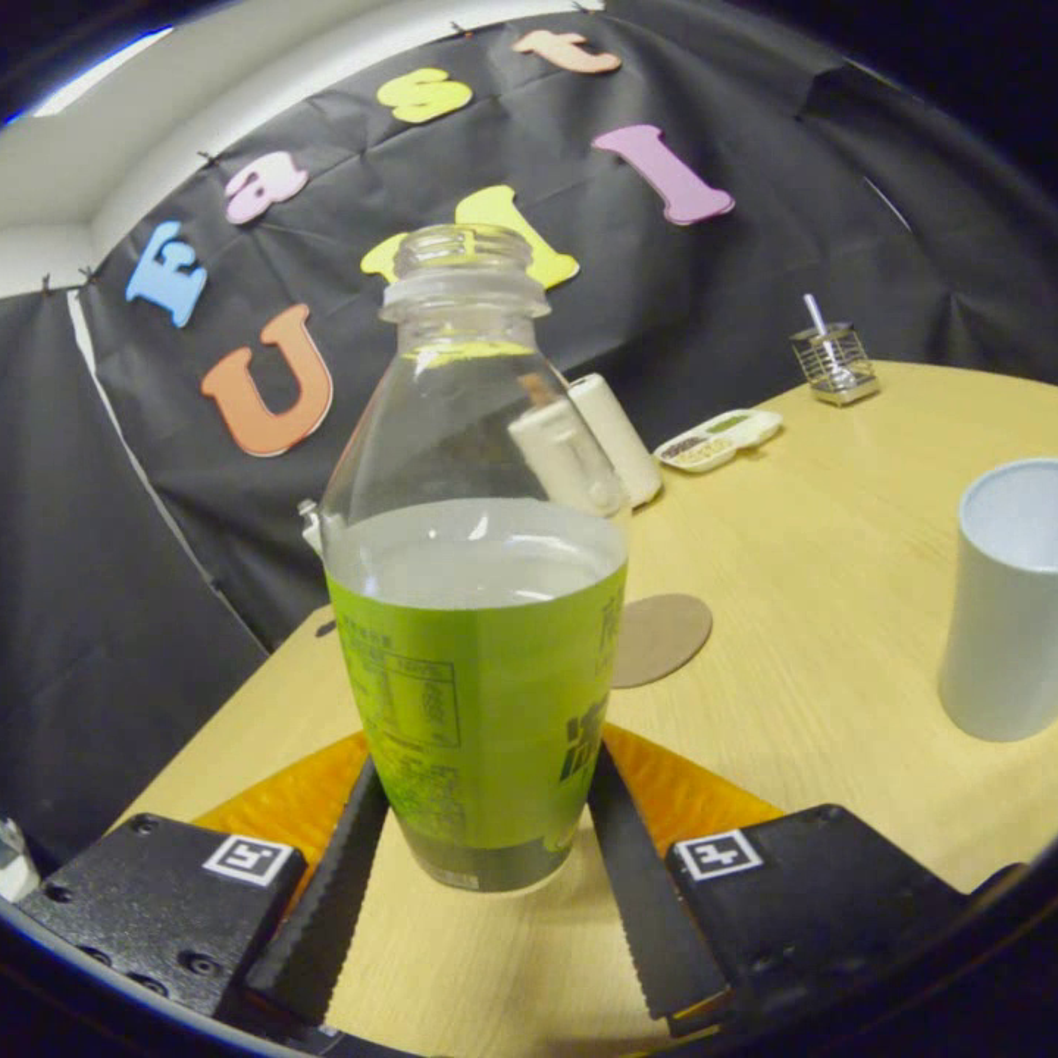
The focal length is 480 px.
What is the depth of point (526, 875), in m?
0.103
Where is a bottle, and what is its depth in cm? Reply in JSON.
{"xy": [473, 501], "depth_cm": 7.6}
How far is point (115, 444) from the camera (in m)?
0.846
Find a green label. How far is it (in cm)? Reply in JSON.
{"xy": [481, 681], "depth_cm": 7.7}
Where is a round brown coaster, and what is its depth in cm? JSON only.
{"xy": [663, 619], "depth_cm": 31.4}
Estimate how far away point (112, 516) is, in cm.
80.3
